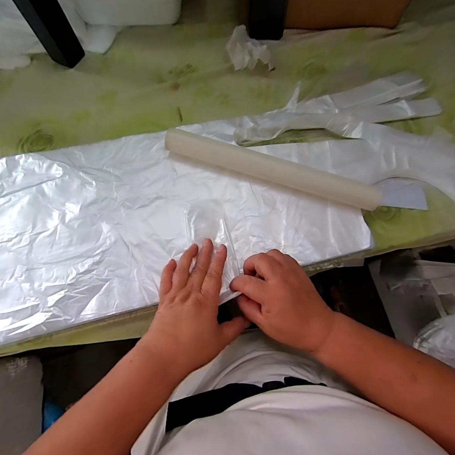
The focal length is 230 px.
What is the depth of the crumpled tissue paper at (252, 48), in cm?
51.2
